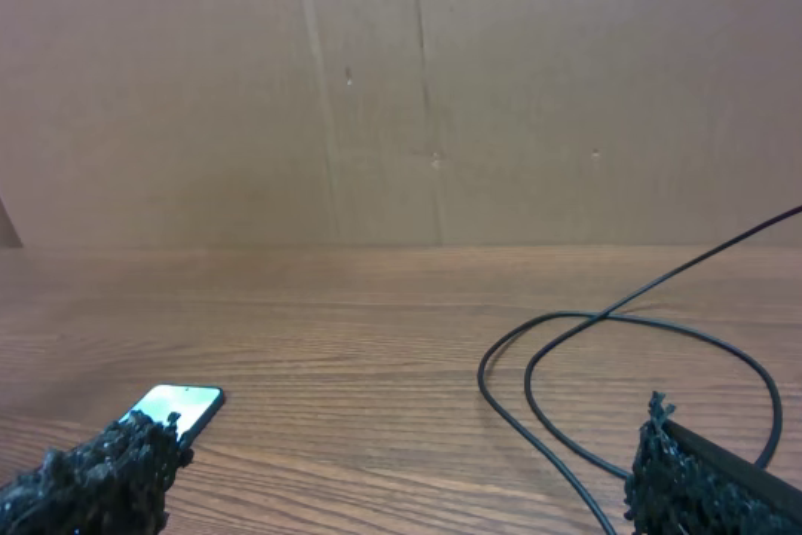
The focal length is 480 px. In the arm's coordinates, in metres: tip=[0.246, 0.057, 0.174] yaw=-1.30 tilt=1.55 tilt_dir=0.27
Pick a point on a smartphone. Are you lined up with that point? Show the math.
Smartphone: pixel (196, 401)
Spot straight below the gripper: below the picture
Error right in the picture ~ -0.205 m
Error up in the picture ~ 0.246 m
Picture right, in the arm's axes = (cos(yaw), sin(yaw)) = (cos(-1.30), sin(-1.30)) = (0.267, -0.964)
Picture up, in the arm's axes = (-sin(yaw), cos(yaw)) = (0.964, 0.267)
Move = error right * picture right + error up * picture up = -0.205 * (0.267, -0.964) + 0.246 * (0.964, 0.267) = (0.182, 0.263) m
Goal = tip + move = (0.246, 0.057) + (0.182, 0.263) = (0.428, 0.320) m
Length of the move = sqrt(0.182**2 + 0.263**2) = 0.320 m
Lined up (within 0.02 m)? 0.320 >= 0.02, so no
